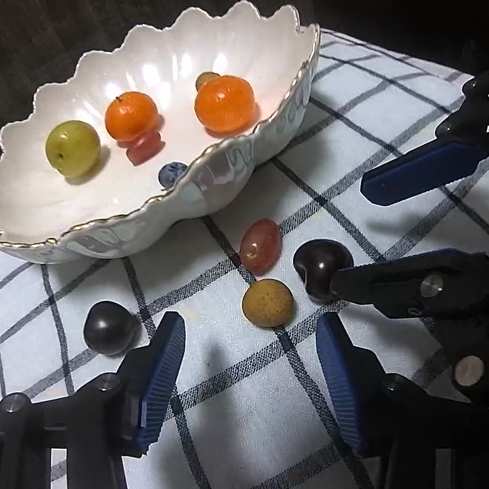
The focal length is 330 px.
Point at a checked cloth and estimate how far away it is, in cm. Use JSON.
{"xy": [249, 477], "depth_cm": 11.1}
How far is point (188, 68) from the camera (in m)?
0.299
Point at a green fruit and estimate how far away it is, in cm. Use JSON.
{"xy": [72, 147], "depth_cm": 22.9}
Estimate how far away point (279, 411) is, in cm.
12.7
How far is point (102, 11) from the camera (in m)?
0.440
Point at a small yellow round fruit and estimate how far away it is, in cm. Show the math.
Location: (267, 302)
Edge pixels: (242, 302), (293, 302)
Apparent size = 293 − 242 = 51 px
Physical size ≈ 2.3 cm
Distance = focal length × physical size ÷ apparent size = 330 × 2.3 ÷ 51 = 14.9 cm
